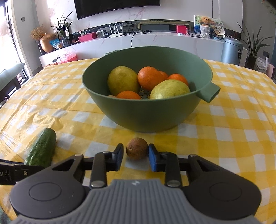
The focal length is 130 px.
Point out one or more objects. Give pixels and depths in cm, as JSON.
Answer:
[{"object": "small round brown fruit", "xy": [137, 148], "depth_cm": 13.6}, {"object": "bench", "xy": [233, 121], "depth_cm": 18.5}]

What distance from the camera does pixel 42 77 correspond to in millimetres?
456

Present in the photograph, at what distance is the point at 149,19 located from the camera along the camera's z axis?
1.405 metres

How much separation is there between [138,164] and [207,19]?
1846 millimetres

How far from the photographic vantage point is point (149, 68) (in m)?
0.205

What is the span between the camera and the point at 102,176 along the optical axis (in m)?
0.064

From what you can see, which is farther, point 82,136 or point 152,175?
point 82,136

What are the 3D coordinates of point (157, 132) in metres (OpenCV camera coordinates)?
(0.031, 0.024, 0.188)

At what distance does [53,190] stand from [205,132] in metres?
0.197

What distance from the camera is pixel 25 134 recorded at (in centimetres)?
21.0

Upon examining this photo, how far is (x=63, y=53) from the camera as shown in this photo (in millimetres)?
1717

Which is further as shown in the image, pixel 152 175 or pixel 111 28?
pixel 111 28

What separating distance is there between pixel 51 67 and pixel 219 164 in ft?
2.509

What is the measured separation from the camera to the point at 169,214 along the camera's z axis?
37 millimetres

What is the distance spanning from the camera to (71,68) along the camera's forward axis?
455 mm

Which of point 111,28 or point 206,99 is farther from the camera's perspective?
point 111,28

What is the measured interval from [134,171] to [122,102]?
85 mm

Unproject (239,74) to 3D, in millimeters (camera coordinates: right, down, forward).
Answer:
(344, -138, 309)
